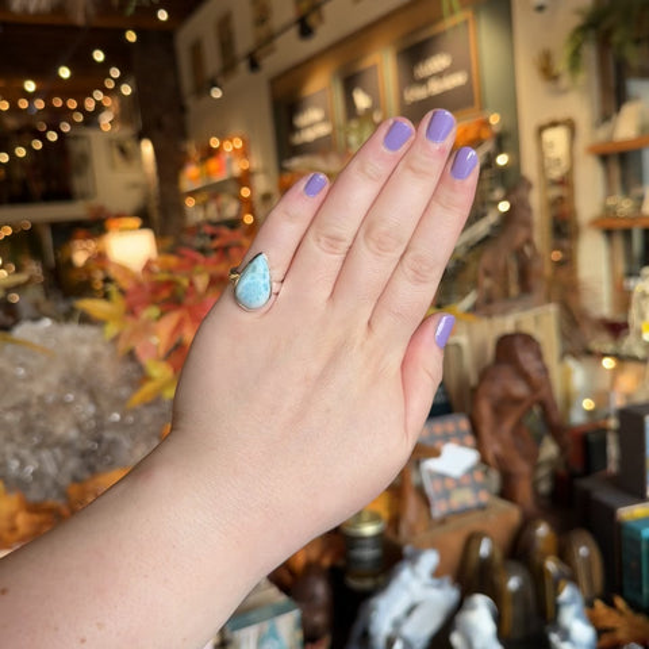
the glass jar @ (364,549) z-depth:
119 cm
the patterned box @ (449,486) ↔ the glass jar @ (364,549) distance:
16 cm
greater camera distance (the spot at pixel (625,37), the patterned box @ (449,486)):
the spot at pixel (625,37)
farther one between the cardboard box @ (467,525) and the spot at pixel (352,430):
the cardboard box @ (467,525)
